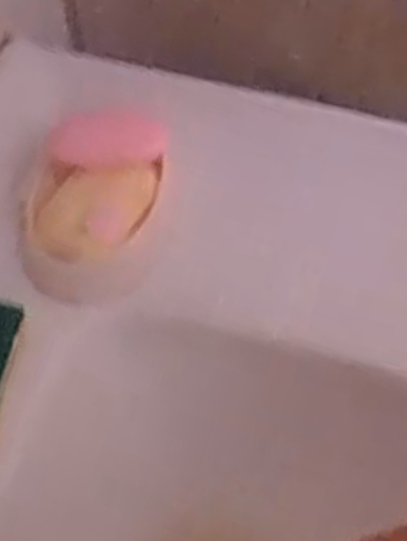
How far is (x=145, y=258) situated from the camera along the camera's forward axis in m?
0.632

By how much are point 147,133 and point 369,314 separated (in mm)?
180

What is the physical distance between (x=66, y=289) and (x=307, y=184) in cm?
17.6

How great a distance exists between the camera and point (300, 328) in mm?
647

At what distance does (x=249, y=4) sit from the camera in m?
0.743

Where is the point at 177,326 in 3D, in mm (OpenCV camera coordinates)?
(-17, 34, 638)

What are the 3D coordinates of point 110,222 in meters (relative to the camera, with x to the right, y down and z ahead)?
(-0.057, -0.029, 0.627)

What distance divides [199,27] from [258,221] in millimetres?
186

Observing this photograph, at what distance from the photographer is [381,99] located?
779mm

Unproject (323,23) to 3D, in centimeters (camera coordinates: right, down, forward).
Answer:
(8.7, -17.8, 73.8)

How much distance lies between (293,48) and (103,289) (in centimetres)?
26.0

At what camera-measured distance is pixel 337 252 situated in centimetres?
67.6

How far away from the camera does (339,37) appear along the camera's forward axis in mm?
744

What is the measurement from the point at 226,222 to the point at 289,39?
0.176 metres

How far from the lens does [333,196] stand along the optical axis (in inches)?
26.93

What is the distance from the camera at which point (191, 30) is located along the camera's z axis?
2.545 ft

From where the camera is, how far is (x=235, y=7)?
74.9 centimetres
